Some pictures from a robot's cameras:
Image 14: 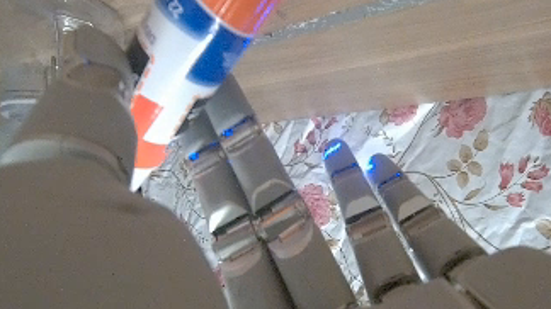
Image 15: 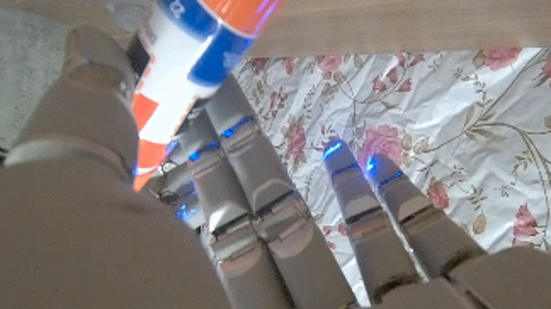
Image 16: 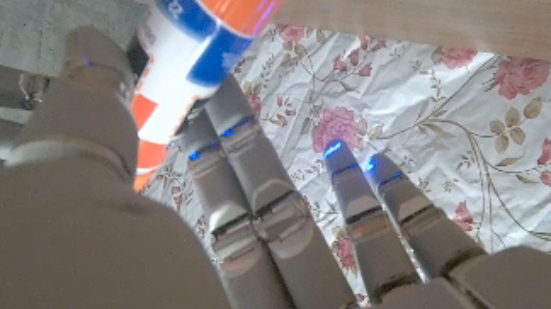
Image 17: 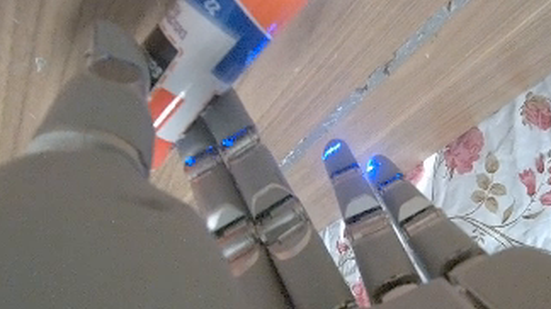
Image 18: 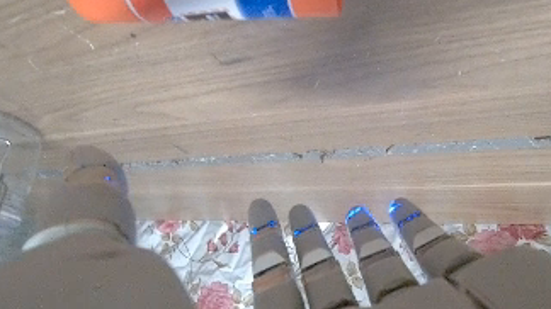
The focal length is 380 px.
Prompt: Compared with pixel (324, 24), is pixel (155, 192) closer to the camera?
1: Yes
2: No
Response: 2: No

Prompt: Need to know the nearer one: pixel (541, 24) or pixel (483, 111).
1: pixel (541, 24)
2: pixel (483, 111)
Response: 1: pixel (541, 24)

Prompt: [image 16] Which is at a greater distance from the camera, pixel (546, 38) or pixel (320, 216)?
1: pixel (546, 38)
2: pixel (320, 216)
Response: 2: pixel (320, 216)

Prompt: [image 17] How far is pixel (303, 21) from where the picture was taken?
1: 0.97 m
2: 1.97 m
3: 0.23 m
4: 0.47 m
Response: 3: 0.23 m

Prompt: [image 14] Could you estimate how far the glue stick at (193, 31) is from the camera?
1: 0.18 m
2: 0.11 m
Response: 2: 0.11 m

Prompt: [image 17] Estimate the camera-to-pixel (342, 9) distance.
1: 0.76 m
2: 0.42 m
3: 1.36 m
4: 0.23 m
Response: 4: 0.23 m

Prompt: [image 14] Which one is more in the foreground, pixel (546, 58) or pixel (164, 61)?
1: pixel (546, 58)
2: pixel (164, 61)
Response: 2: pixel (164, 61)

